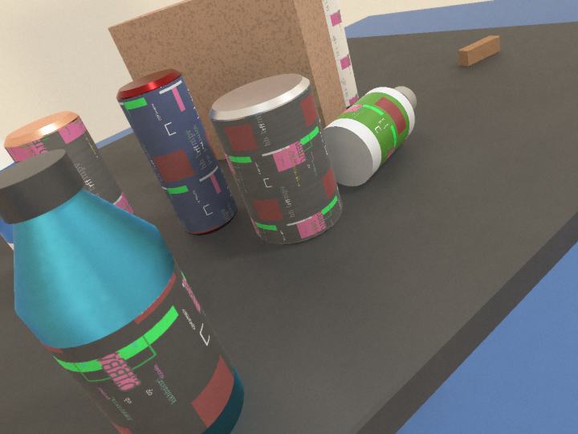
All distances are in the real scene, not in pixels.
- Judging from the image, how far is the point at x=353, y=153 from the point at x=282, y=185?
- 8.6 cm
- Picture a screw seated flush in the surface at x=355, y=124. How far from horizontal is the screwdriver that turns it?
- 64 degrees
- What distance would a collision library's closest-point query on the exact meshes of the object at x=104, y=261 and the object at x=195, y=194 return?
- 14.0 cm
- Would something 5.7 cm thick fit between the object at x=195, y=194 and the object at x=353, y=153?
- Yes
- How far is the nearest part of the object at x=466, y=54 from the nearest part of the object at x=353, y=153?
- 17.4 cm
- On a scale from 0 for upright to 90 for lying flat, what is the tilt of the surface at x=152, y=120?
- 0 degrees
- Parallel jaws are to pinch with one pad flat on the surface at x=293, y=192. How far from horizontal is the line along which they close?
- 0 degrees
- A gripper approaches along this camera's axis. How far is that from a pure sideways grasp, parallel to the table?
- 30 degrees
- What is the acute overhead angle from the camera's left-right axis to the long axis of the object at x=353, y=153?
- 52 degrees
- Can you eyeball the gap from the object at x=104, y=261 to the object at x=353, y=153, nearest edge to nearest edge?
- 19.1 cm
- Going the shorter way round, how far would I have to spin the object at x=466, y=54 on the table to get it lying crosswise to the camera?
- 26 degrees
